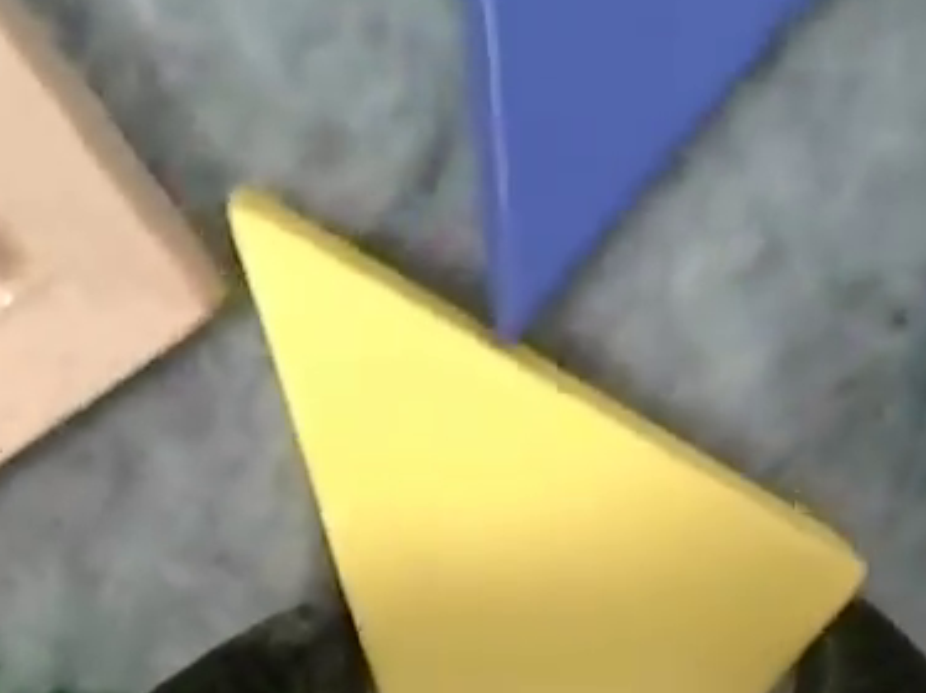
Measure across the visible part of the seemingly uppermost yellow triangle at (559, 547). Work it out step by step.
Physical span ≈ 4.0 cm
Endpoints: (353, 612), (755, 487)
Span in the image = sqrt((755 - 353)^2 + (612 - 487)^2) = 421 px
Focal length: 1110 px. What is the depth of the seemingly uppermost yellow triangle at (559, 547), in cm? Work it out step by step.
Depth = focal length * physical span / span in the image = 1110 * 4.0 / 421 = 10.5 cm
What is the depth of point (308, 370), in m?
0.100
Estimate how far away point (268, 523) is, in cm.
11.1
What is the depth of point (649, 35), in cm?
9.2
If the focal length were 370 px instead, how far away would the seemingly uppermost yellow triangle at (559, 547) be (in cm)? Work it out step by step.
Depth = focal length * physical span / span in the image = 370 * 4.0 / 421 = 3.5 cm
